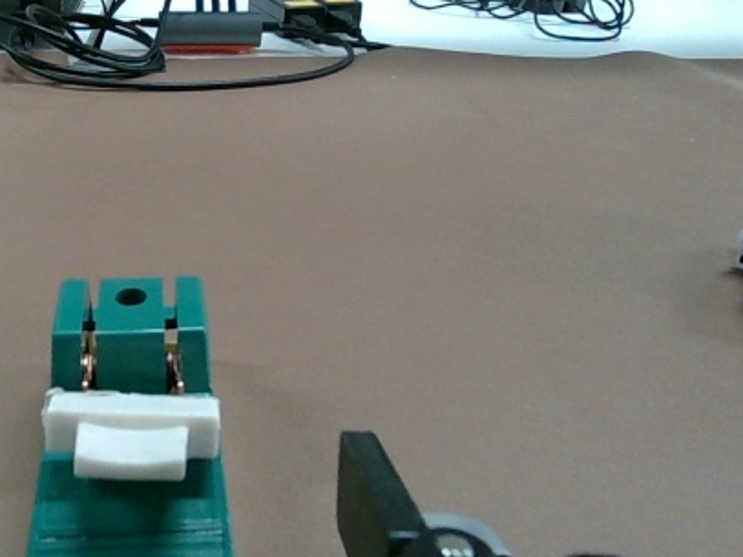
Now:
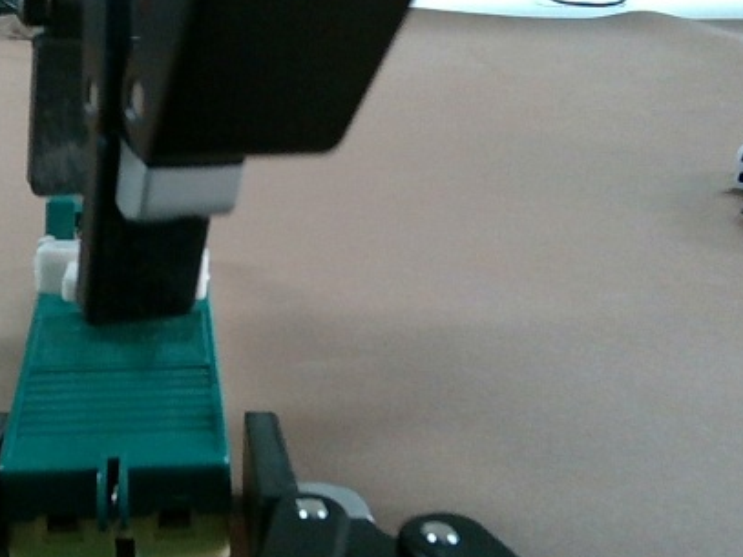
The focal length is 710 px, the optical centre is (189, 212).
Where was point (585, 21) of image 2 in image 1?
[580, 61]
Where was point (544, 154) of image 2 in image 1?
[546, 225]
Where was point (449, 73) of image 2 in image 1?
[448, 126]
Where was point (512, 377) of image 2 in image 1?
[521, 503]
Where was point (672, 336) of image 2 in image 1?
[681, 453]
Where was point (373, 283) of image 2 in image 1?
[379, 387]
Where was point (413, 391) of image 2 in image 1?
hidden
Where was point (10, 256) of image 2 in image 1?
[11, 352]
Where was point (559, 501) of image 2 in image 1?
out of view
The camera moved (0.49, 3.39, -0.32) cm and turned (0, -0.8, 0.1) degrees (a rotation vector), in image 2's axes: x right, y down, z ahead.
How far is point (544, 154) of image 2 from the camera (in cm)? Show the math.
Same point in image 1: (546, 225)
Lens distortion: small
Without the rotation = (546, 225) rotated by (0, 0.8, -0.1) degrees = (559, 224)
Parallax in y = 224 − 154 = 70 px
Pixels from centre = 224 − 212 = 12 px
Depth = (focal length × move down − pixels from centre × move ahead) ÷ parallax = (710 × 3.39 − 12 × (-0.32)) ÷ 70 = (2406.9 − (-3.84)) ÷ 70 = 2410.74 ÷ 70 = 34.4 cm
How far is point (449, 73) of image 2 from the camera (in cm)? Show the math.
Same point in image 1: (448, 126)
Lens distortion: small
Without the rotation = (448, 126) rotated by (0, 0.8, -0.1) degrees = (459, 125)
Parallax in y = 125 − 73 = 52 px
Pixels from centre = 125 − 212 = -87 px
Depth = (focal length × move down − pixels from centre × move ahead) ÷ parallax = (710 × 3.39 − (-87) × (-0.32)) ÷ 52 = (2406.9 − 27.84) ÷ 52 = 2379.06 ÷ 52 = 45.8 cm
